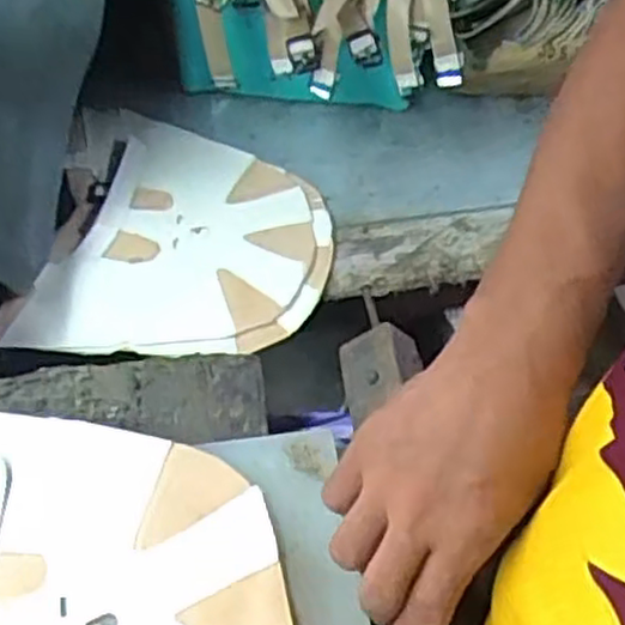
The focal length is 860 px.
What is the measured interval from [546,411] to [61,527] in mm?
260

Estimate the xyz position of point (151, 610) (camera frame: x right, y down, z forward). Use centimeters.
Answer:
(-8.2, 15.2, 43.8)

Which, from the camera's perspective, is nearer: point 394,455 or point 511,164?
point 394,455

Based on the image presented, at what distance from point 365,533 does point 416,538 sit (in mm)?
26

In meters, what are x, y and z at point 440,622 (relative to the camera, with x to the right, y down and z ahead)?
(0.061, 0.148, 0.412)

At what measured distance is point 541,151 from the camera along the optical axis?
0.432 meters

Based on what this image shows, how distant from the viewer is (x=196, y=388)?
1.779 feet

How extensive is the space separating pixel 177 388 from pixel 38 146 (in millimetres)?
246

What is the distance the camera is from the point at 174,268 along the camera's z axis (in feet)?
2.251

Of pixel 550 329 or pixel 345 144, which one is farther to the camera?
pixel 345 144

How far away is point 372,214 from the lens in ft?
2.464

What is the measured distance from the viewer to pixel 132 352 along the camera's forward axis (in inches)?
25.54

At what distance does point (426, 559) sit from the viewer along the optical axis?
40.3 cm

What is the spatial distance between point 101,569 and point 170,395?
12.4cm

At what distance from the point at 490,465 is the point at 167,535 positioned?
17.6 cm

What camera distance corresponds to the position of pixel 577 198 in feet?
1.399

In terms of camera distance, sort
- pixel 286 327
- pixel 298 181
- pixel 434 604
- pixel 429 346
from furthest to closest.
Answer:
pixel 429 346 → pixel 298 181 → pixel 286 327 → pixel 434 604

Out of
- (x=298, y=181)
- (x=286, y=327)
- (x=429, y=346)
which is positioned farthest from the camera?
(x=429, y=346)

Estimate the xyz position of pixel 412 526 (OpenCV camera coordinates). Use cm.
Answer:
(4.7, 10.0, 40.5)

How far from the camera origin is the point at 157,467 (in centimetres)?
48.2

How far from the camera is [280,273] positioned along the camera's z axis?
2.271ft

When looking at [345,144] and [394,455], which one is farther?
[345,144]

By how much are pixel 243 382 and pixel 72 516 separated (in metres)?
0.137
